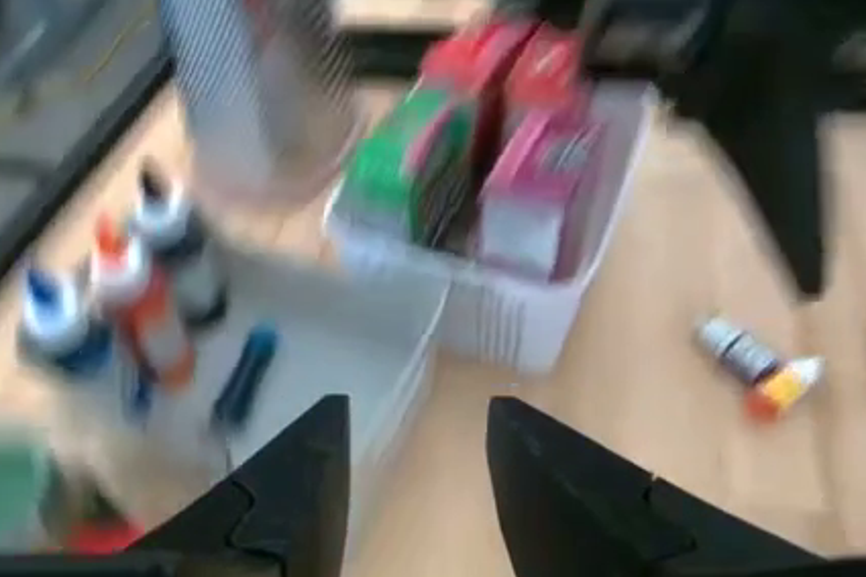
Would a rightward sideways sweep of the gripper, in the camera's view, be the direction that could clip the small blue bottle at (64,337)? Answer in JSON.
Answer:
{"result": "no"}
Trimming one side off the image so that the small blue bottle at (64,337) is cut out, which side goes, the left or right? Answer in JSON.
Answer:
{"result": "left"}
